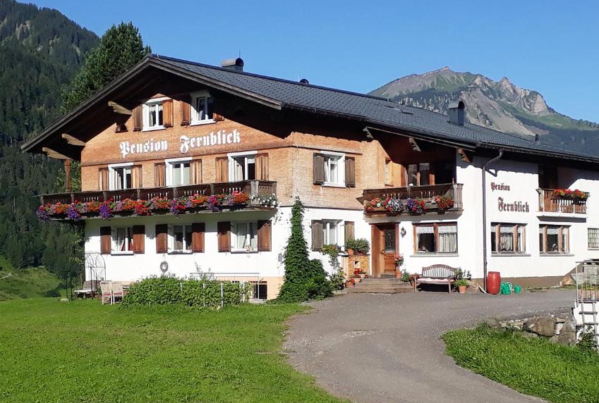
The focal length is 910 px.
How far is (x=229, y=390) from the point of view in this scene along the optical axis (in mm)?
16161

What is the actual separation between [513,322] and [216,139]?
16588mm

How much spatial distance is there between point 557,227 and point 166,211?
1680cm

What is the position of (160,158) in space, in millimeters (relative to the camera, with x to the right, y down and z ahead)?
(-5851, -1827, 38243)

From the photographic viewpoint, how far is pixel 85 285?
39773mm

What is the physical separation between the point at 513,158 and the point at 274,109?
10.1m

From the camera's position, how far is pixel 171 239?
37.9 meters

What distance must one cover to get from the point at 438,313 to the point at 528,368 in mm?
8106

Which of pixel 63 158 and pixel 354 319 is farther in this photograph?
pixel 63 158

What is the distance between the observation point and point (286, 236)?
3404cm

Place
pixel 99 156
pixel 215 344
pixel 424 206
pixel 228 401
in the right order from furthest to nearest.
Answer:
pixel 99 156 > pixel 424 206 > pixel 215 344 > pixel 228 401

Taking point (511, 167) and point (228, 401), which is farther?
point (511, 167)

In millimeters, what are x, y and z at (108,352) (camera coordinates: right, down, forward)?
(-4349, 3442, 20571)

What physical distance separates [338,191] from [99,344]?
52.2 ft

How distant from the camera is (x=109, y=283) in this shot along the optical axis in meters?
35.8

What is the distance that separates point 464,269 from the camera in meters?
34.3

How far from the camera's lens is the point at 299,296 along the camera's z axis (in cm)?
3230

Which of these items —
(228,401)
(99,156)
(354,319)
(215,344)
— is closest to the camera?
(228,401)

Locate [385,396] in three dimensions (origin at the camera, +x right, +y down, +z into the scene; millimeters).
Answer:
(1517, 3440, 16025)

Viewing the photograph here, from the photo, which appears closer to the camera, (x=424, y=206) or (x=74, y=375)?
(x=74, y=375)

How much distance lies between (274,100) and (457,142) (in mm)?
7038

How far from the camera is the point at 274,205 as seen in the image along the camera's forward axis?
33803mm

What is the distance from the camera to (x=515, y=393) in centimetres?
1674
